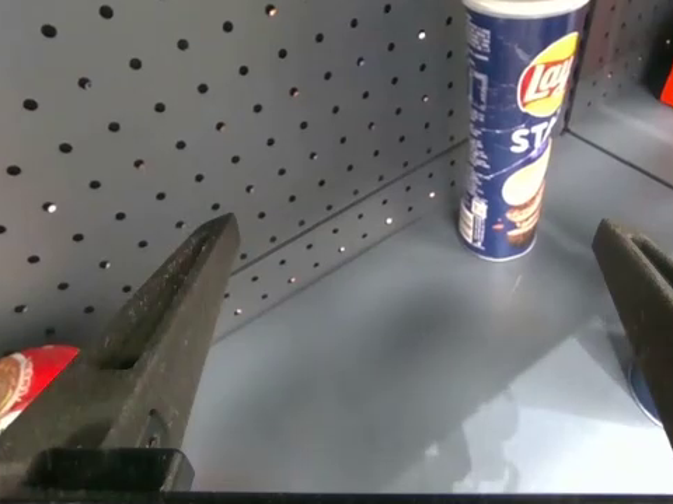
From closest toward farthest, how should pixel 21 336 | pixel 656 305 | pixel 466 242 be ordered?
pixel 656 305
pixel 21 336
pixel 466 242

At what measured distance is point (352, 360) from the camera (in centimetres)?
33.9

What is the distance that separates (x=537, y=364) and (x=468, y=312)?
62mm

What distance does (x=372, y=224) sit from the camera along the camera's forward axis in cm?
39.2

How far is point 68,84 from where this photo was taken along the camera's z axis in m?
0.226

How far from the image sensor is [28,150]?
23.4cm

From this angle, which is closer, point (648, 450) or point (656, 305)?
point (656, 305)

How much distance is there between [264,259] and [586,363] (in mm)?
241

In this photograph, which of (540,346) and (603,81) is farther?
(603,81)

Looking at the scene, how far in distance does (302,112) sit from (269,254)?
0.109 metres

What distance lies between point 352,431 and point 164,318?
243 mm

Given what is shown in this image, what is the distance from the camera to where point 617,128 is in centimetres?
46.2

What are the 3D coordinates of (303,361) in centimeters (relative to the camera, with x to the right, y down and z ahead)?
(-2.3, 8.1, 34.5)

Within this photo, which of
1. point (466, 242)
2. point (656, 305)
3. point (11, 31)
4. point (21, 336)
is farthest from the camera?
point (466, 242)

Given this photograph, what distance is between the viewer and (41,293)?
279 mm

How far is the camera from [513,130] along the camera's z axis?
0.280 meters

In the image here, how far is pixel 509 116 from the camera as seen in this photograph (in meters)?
0.274

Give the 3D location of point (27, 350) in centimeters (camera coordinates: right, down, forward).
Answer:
(-16.7, 5.4, 26.8)

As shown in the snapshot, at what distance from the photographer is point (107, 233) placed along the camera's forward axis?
0.916ft

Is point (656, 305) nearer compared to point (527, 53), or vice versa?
point (656, 305)

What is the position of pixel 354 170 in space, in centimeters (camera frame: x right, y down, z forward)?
(1.4, -6.1, 34.9)

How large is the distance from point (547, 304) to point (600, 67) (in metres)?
0.260

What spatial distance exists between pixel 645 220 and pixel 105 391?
429mm
